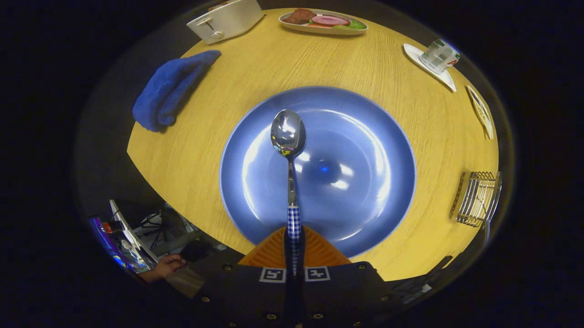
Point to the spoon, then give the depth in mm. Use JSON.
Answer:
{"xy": [289, 136], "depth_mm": 148}

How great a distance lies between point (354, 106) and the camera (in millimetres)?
145

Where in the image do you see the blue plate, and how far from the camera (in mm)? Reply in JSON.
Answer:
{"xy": [365, 136], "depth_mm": 152}

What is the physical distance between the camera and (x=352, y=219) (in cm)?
15.3

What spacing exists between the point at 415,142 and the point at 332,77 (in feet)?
0.500

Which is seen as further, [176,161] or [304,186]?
[176,161]

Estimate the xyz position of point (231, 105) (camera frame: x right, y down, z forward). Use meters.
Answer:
(-0.091, -0.106, 0.181)

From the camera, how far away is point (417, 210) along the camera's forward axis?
0.148 metres

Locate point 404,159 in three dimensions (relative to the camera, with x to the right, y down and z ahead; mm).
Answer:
(119, -13, 131)

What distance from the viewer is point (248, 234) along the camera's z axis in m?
0.142

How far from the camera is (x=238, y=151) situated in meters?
0.149

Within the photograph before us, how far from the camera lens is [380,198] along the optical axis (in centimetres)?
14.7

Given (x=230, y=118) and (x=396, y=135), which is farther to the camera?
(x=230, y=118)

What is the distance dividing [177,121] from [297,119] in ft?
0.739

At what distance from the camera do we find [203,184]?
0.608 feet

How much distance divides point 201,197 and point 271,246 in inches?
5.84

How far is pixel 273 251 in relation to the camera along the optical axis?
0.094 meters

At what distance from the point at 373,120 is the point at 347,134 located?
0.119ft

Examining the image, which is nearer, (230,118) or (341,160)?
(341,160)
